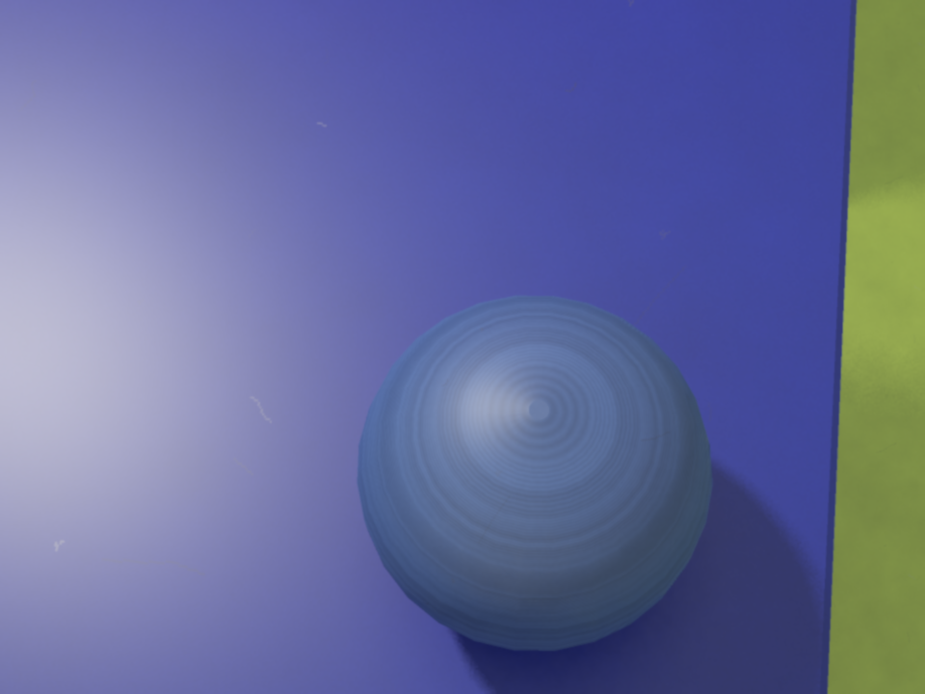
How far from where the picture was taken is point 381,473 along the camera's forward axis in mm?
229

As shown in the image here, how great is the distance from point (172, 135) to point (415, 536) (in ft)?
0.461

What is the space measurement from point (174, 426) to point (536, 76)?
12.2 centimetres

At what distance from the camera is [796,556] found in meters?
0.274

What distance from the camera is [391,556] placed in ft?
0.764

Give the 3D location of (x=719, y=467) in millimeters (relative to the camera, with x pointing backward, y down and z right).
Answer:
(-282, 26, 56)

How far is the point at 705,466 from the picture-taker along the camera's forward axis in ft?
0.767

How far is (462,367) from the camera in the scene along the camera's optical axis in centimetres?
22.5

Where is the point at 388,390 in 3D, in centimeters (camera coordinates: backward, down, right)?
(-23.5, 0.8, -1.3)

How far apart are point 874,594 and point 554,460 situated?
0.883m

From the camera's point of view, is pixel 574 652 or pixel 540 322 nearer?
pixel 540 322

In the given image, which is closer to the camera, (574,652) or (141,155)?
(574,652)

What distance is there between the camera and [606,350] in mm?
226

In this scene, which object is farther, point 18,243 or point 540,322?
point 18,243

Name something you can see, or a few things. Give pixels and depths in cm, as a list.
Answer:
- ball (534, 472): 21.4 cm

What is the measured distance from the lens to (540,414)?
0.217 meters

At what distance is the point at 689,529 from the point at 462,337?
2.06 inches

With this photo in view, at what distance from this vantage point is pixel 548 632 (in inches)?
8.97
